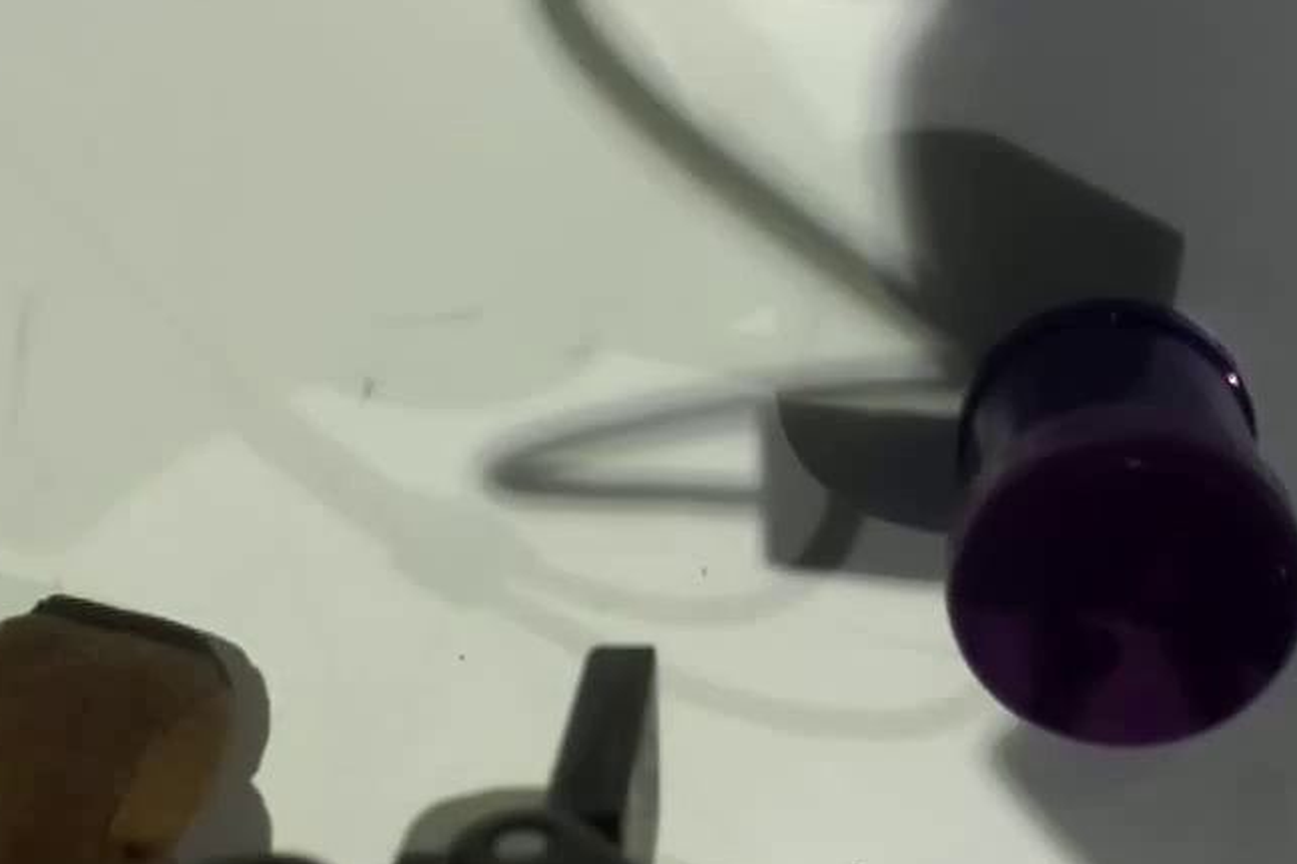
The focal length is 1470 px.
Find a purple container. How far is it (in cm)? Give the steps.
Position in the image: (1123, 532)
Opposite edges: (955, 523), (1293, 523)
Size in the image = 1293 - 955 = 338 px
Real size ≈ 4.1 cm
Distance = focal length × real size / size in the image = 1470 × 4.1 / 338 = 17.8 cm
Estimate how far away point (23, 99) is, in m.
0.24
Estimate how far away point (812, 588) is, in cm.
25.6
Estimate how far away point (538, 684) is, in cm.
27.5
